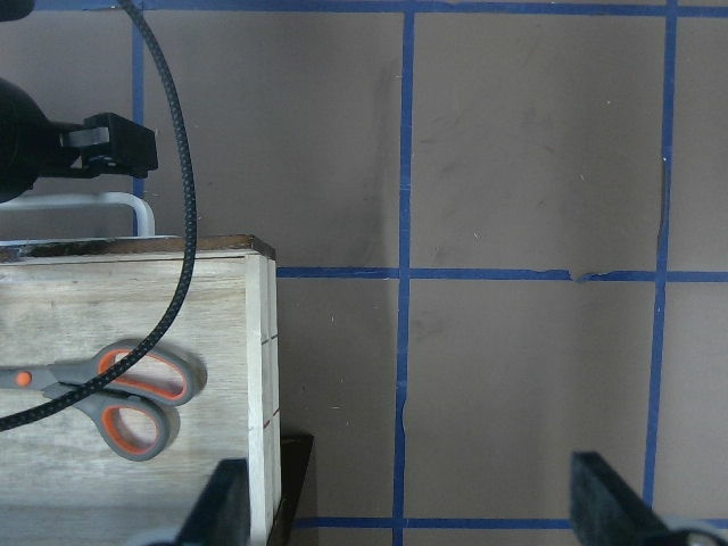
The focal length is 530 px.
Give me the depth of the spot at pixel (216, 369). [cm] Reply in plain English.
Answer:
Estimated at 37.4 centimeters.
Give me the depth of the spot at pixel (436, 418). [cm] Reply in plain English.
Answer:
Estimated at 49.6 centimeters.
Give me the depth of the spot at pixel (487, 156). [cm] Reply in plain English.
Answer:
Estimated at 47.9 centimeters.
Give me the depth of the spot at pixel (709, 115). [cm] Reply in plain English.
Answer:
Estimated at 47.7 centimeters.
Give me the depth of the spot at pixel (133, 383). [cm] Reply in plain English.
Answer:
Estimated at 36.5 centimeters.
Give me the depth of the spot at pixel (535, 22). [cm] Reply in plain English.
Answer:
Estimated at 47.1 centimeters.
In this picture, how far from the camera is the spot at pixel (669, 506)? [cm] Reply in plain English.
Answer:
50.2 centimeters.
